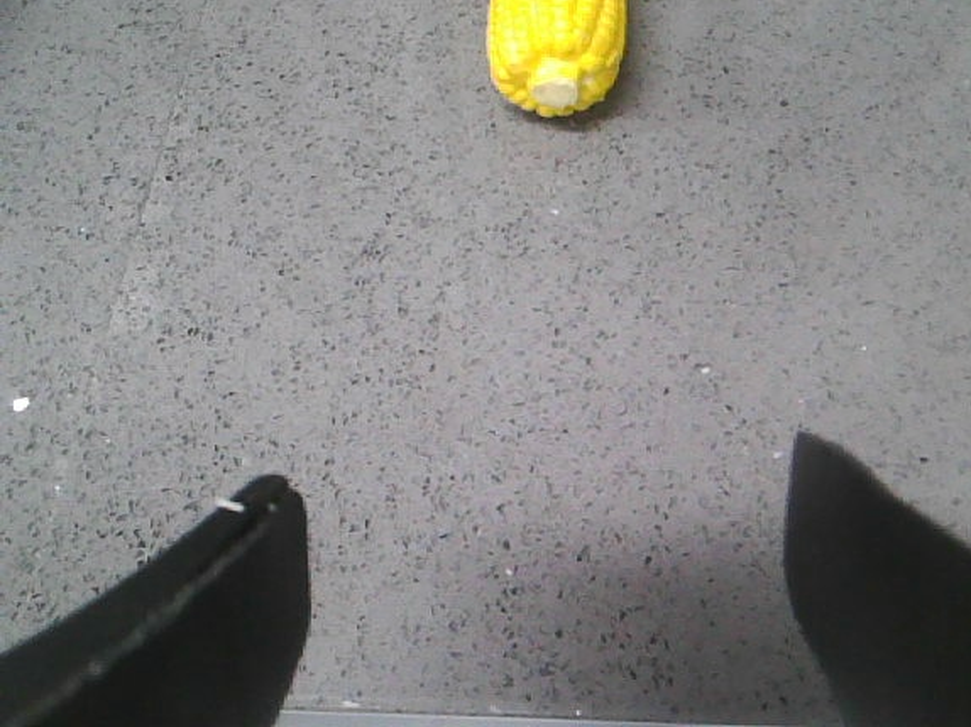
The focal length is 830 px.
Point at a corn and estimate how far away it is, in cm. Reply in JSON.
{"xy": [559, 4], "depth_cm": 29.0}
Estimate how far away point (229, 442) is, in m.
0.261
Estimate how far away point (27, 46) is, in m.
0.337
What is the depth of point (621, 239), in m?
0.297
